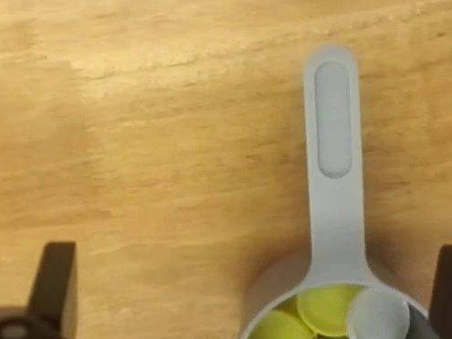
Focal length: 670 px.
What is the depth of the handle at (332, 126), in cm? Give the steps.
Real span ≈ 7.9 cm
Edge pixels: (329, 46), (339, 264)
Span in pixels = √((339 − 329)² + (264 − 46)²) = 218 px
Depth = focal length × real span / span in pixels = 670 × 7.9 / 218 = 24.3 cm
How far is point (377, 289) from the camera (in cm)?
27.3
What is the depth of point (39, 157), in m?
0.320
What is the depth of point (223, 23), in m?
0.291
